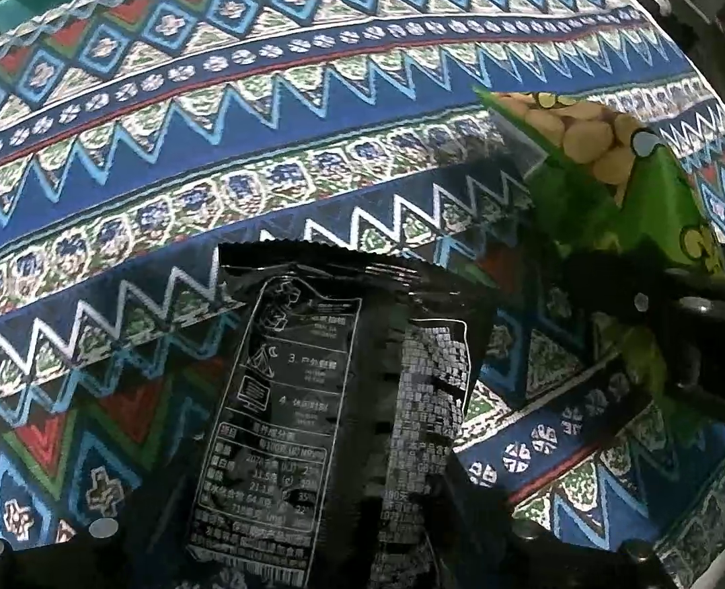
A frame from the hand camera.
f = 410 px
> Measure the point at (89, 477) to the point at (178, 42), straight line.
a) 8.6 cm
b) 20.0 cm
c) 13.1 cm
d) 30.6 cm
b
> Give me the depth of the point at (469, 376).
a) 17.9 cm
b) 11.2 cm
b
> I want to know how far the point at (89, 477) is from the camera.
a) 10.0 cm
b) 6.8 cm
a
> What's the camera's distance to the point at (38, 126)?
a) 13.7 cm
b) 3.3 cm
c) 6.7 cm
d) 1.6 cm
a
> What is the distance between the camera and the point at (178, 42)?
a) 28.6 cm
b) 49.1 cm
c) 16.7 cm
c
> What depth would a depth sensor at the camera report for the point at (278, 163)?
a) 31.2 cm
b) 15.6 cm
b
